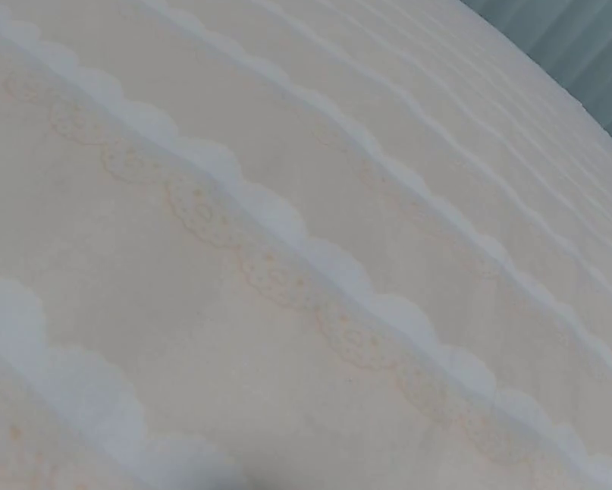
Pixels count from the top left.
Between the point at (334, 235) and the point at (376, 79), the one that comes first in depth is the point at (334, 235).
The z-distance from the camera to the point at (142, 482) is 2.7 inches.
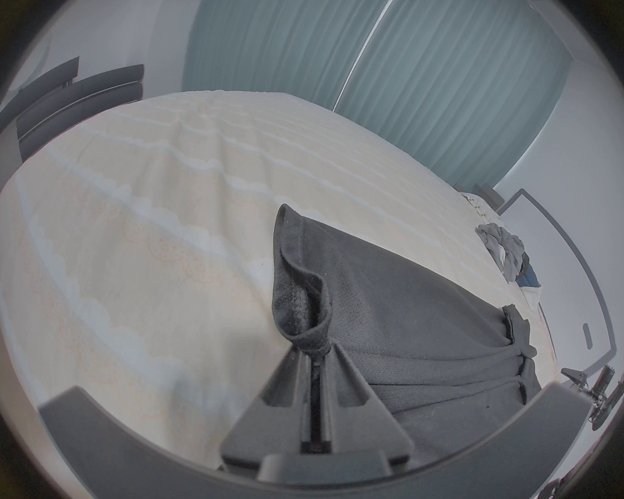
Between the point at (452, 148) and the point at (189, 293), the one that comes first in depth is the point at (189, 293).
The z-distance from the camera to the point at (238, 229) is 4.4 inches.
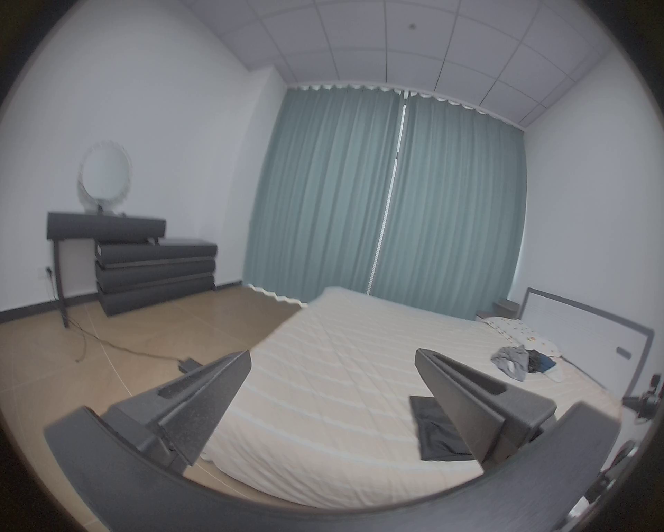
Between the point at (328, 378) and the point at (293, 233), the one that comes first in depth is the point at (328, 378).
The z-distance from the camera to the point at (190, 321) is 46.9 inches.
